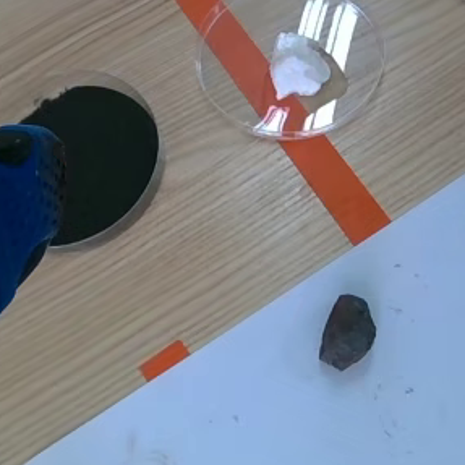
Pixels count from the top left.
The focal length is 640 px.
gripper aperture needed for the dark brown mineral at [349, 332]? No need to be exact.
2 cm
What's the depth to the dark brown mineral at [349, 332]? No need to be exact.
24 cm
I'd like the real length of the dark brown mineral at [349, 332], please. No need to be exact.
3 cm
